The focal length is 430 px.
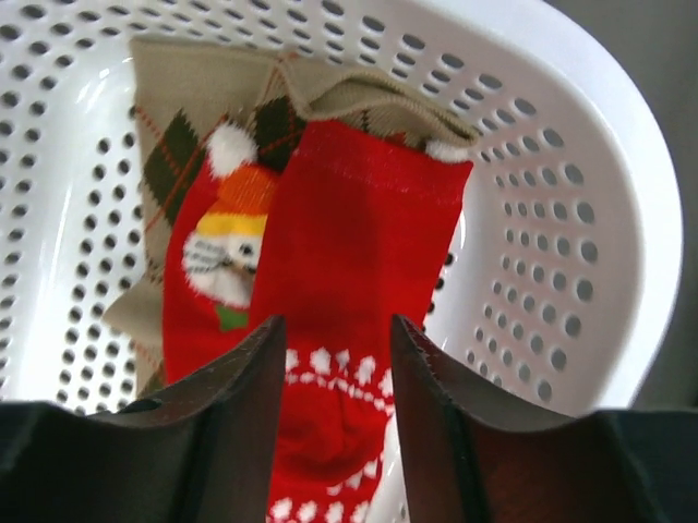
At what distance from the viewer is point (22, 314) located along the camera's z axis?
0.648ft

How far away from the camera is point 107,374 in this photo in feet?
0.702

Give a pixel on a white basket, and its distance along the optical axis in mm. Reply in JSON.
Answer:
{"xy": [589, 217], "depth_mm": 120}

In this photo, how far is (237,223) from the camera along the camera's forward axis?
0.168 meters

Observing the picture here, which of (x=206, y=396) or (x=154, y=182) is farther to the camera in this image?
(x=154, y=182)

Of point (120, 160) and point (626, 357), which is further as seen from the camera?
point (120, 160)

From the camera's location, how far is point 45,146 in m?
0.177

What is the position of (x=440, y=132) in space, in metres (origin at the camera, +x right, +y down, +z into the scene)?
(0.032, -0.047, 0.150)

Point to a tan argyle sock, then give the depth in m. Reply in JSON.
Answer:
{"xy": [185, 98], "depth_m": 0.171}

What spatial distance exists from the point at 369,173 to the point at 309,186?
0.076 feet

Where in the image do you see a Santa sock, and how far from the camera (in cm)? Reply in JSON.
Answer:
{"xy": [218, 262], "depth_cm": 17.2}

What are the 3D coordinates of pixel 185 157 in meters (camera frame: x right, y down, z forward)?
(-0.067, -0.045, 0.176)

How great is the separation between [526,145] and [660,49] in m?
0.089

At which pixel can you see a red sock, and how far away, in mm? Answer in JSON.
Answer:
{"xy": [354, 241], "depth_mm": 170}

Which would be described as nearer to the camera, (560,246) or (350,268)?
(560,246)

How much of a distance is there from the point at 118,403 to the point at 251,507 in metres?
0.164

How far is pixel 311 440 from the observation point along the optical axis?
0.189m

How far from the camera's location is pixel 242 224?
169 millimetres

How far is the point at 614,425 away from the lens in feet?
0.111

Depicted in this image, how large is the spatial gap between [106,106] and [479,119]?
6.01 inches

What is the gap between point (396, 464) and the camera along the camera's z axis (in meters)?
0.213
